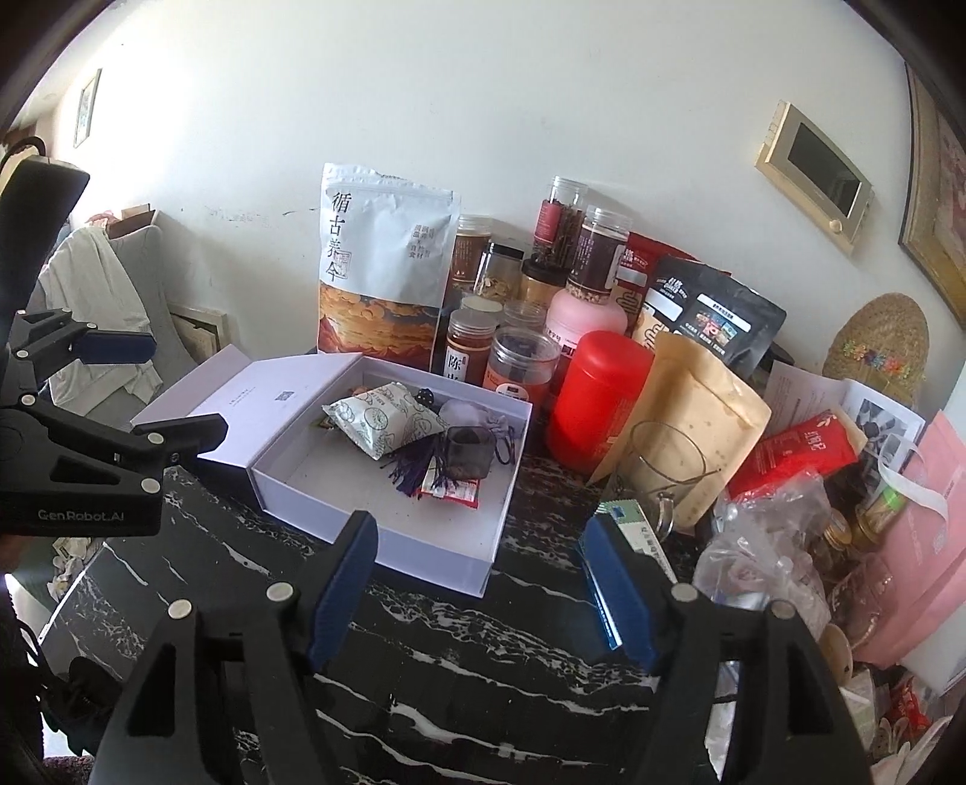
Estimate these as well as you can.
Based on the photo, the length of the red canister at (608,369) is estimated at 167 mm.
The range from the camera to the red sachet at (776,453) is 312 mm.
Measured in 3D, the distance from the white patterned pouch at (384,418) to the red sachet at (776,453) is 421 mm.
